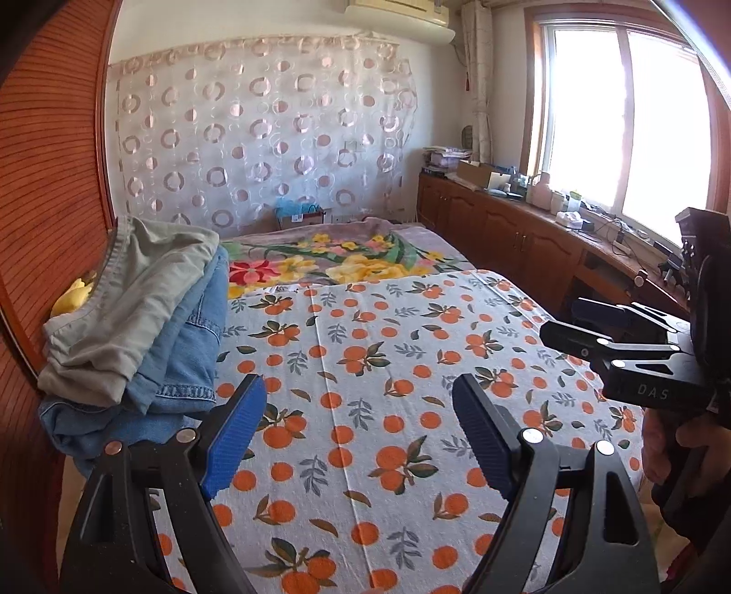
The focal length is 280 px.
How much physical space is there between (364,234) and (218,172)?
1.168 meters

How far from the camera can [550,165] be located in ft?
4.666

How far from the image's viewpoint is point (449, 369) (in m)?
0.311

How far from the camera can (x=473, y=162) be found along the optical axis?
1727 mm

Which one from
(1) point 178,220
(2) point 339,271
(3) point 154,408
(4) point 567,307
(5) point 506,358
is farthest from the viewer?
(1) point 178,220

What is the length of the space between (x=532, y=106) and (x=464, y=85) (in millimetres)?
765

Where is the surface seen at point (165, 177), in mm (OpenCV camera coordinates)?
(-1349, -904, 1455)

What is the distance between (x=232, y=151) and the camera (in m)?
1.566

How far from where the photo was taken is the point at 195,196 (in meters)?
1.627

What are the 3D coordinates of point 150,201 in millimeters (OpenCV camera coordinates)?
(-1483, -758, 1491)

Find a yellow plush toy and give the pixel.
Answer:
(73, 297)

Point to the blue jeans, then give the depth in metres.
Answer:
(182, 365), 0.185 metres

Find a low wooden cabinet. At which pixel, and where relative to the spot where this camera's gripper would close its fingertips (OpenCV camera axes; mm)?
[502,228], offset (846, -509, 1347)

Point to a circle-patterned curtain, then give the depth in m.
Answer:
(256, 136), 1.572 m

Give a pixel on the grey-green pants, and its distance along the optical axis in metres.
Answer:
(133, 297), 0.173 metres

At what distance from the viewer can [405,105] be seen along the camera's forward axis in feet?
5.742

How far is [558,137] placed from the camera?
1.281 metres

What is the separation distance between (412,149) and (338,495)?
2321mm

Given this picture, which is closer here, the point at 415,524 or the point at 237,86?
the point at 415,524

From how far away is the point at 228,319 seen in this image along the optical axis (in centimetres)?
36.3

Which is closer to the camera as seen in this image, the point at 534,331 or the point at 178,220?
the point at 534,331

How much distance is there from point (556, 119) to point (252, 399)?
221.5cm

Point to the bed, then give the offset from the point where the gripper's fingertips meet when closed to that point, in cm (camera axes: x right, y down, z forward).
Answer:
(365, 411), offset (0.6, 6.5, 12.9)
